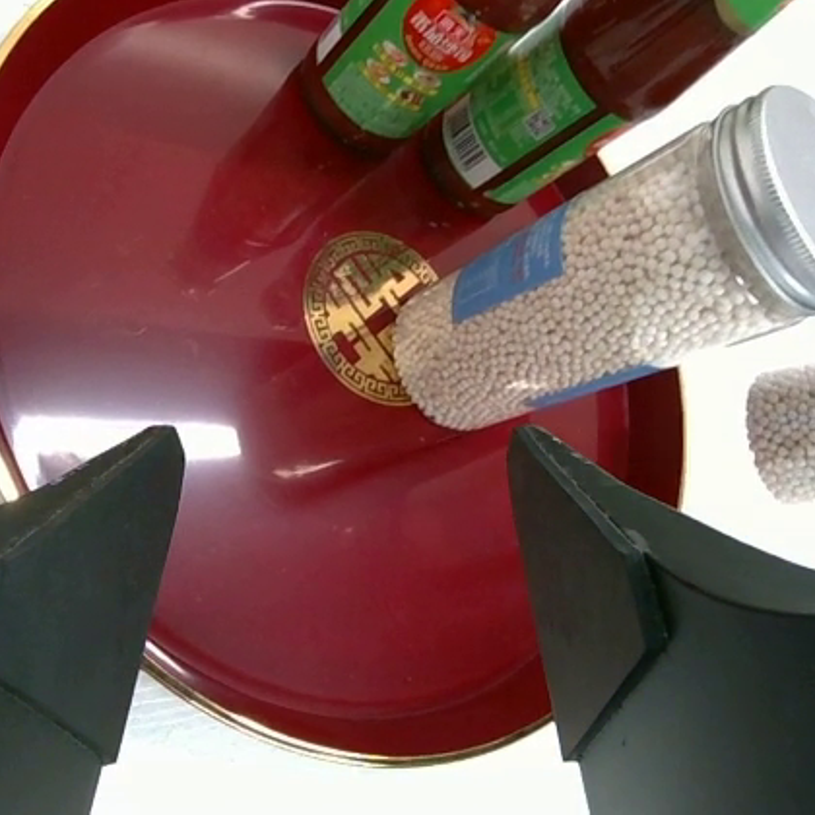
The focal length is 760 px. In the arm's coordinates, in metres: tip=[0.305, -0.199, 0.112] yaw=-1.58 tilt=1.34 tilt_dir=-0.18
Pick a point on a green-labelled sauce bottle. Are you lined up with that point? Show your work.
Green-labelled sauce bottle: at (666, 14)
Where the gripper would land if lowered vertically: (168, 522)
Gap right in the image ~ 0.101 m
Gap up in the image ~ 0.149 m
Image right, in the arm's axes = (cos(yaw), sin(yaw)) = (cos(-1.58), sin(-1.58)) = (-0.009, -1.000)
Image up, in the arm's axes = (-sin(yaw), cos(yaw)) = (1.000, -0.009)
Move = gap right * image right + gap up * image up = 0.101 * (-0.009, -1.000) + 0.149 * (1.000, -0.009) = (0.148, -0.102) m
Goal = tip + move = (0.305, -0.199) + (0.148, -0.102) = (0.453, -0.301) m
Distance to move = sqrt(0.148**2 + (-0.102)**2) = 0.180 m
Lined up (within 0.02 m)? 0.180 >= 0.02, so no
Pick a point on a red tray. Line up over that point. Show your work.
Red tray: at (344, 616)
Where the gripper would land if lowered vertically: (168, 522)
Gap right in the image ~ 0.061 m
Gap up in the image ~ -0.024 m
Image right, in the arm's axes = (cos(yaw), sin(yaw)) = (cos(-1.58), sin(-1.58)) = (-0.009, -1.000)
Image up, in the arm's axes = (-sin(yaw), cos(yaw)) = (1.000, -0.009)
Move = gap right * image right + gap up * image up = 0.061 * (-0.009, -1.000) + (-0.024) * (1.000, -0.009) = (-0.025, -0.061) m
Goal = tip + move = (0.305, -0.199) + (-0.025, -0.061) = (0.280, -0.260) m
Distance to move = sqrt((-0.025)**2 + (-0.061)**2) = 0.066 m
Lined up before moving (within 0.02 m)? 0.066 >= 0.02, so no
